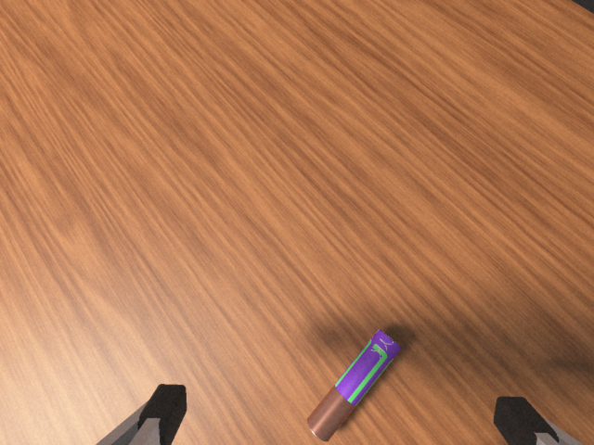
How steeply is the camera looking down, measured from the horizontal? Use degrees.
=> 73
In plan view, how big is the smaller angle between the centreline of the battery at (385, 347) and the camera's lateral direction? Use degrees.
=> 49
